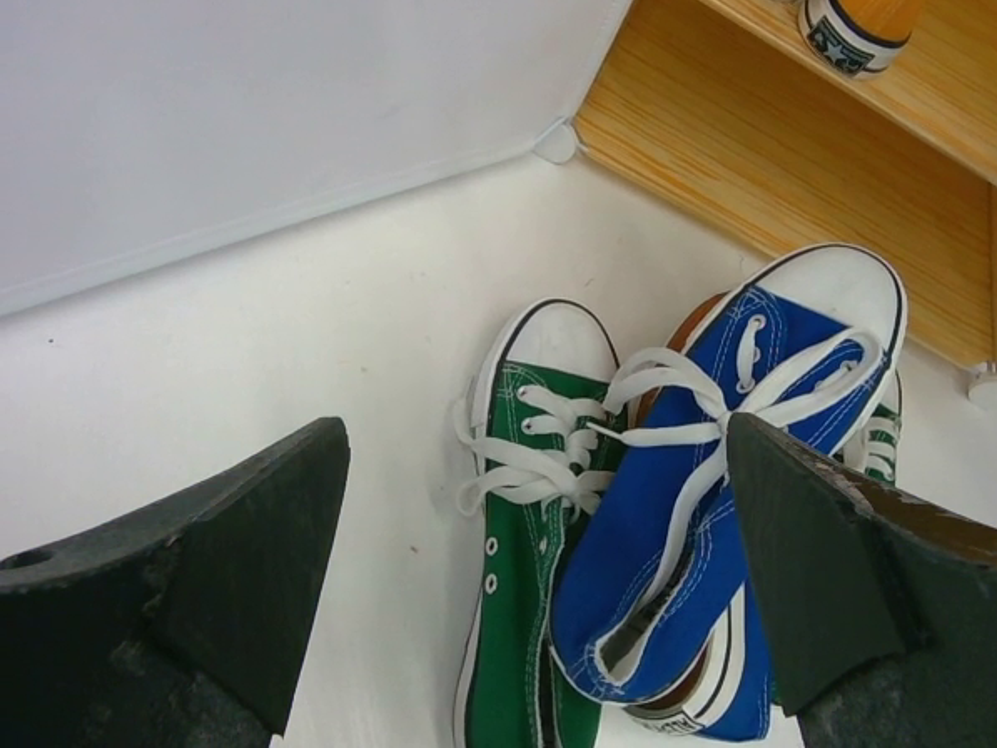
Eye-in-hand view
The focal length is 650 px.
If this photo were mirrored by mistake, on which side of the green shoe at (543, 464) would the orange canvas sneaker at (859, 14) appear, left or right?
left
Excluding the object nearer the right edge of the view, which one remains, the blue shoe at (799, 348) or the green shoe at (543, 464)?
the green shoe
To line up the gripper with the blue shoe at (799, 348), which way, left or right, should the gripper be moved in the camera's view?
right
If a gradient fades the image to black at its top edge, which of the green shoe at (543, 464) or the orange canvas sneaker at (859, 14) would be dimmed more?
the orange canvas sneaker
